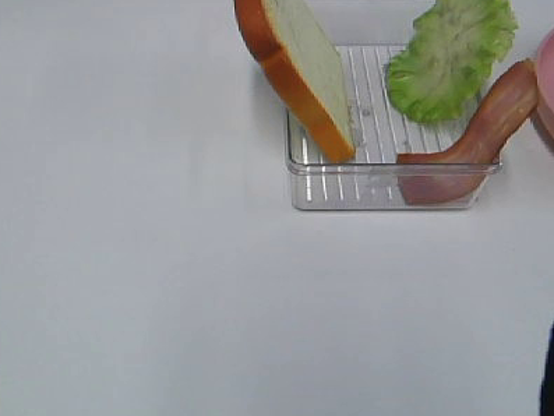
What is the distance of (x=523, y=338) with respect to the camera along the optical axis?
0.407 m

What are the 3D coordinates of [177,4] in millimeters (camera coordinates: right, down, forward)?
(-86, -177, 594)

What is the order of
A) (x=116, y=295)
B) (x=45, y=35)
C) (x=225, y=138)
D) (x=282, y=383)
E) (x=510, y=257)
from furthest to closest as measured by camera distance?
(x=45, y=35)
(x=225, y=138)
(x=510, y=257)
(x=116, y=295)
(x=282, y=383)

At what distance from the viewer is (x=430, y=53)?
1.720 feet

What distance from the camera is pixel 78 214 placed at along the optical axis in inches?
17.67

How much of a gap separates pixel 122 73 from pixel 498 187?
0.295 m

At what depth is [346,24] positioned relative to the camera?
55.7cm

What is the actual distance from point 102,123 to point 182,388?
8.49 inches

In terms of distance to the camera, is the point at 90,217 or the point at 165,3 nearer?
the point at 90,217

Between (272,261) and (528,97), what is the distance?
18.3cm

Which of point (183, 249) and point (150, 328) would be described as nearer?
point (150, 328)

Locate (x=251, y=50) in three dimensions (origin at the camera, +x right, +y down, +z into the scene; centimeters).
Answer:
(-1.5, -9.4, 41.0)

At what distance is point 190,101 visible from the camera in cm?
52.0

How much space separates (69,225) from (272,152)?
14.8cm

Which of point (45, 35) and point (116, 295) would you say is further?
point (45, 35)

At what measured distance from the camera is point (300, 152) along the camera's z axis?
0.490 metres

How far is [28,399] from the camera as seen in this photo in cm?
37.1

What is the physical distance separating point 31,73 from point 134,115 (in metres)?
0.095

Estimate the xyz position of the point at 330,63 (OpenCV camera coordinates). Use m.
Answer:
(0.039, -0.107, 0.506)

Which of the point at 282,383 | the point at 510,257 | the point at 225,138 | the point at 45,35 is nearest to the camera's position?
the point at 282,383

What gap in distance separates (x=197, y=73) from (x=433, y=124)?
18.6cm

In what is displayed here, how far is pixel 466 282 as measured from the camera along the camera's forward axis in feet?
1.406

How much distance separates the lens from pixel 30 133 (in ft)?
1.615
